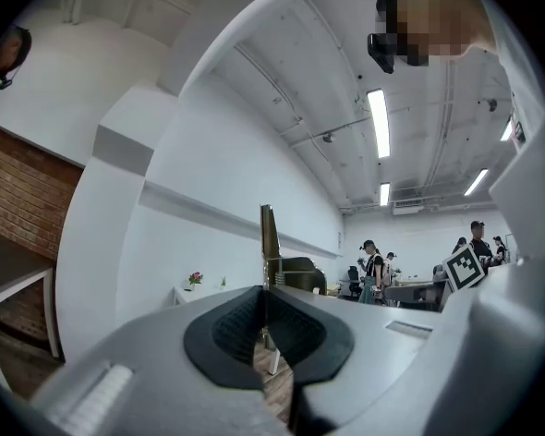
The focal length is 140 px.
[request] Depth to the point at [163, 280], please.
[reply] around 0.87 metres
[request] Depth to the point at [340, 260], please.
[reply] around 4.63 metres
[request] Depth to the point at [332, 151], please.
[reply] around 2.68 metres
